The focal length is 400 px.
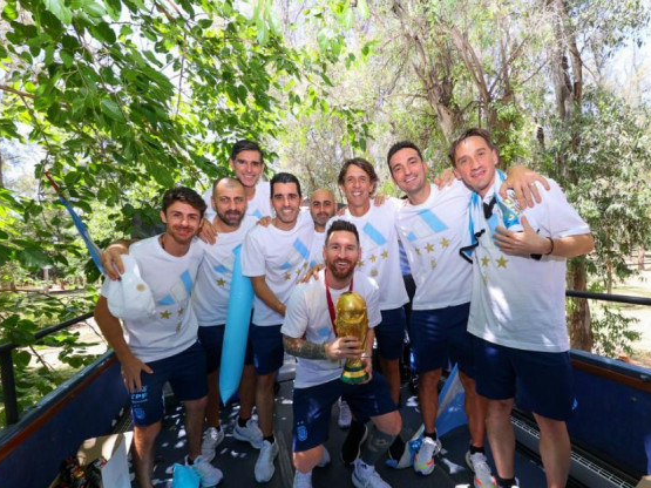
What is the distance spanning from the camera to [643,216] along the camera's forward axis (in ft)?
28.9

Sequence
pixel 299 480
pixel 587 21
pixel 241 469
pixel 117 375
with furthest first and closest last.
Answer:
pixel 587 21 → pixel 117 375 → pixel 241 469 → pixel 299 480

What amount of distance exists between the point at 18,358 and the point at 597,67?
12.3m

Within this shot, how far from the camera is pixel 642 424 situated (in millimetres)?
2522

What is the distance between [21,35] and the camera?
281cm

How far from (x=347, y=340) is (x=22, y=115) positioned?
4165 millimetres

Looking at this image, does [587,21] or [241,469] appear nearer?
[241,469]

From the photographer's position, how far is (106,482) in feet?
6.67

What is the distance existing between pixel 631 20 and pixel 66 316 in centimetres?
1110

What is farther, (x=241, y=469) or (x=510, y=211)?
(x=241, y=469)

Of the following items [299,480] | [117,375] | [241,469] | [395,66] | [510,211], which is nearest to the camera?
[510,211]

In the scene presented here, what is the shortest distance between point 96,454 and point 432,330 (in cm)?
223

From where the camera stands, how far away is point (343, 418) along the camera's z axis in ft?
12.6

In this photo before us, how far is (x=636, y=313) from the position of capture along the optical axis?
20.0 meters

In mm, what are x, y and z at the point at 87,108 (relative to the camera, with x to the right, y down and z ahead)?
(-1670, -955, 2885)

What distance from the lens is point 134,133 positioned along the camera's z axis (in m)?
2.88

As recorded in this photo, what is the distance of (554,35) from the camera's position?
27.7ft

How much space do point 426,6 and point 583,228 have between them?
801 centimetres

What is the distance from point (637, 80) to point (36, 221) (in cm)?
2090

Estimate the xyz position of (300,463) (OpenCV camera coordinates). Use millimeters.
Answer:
(-157, 1449, 2627)

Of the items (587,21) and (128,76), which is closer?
(128,76)

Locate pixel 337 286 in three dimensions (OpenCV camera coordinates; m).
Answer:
(0.09, 0.29, 2.69)

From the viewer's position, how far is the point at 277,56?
383cm
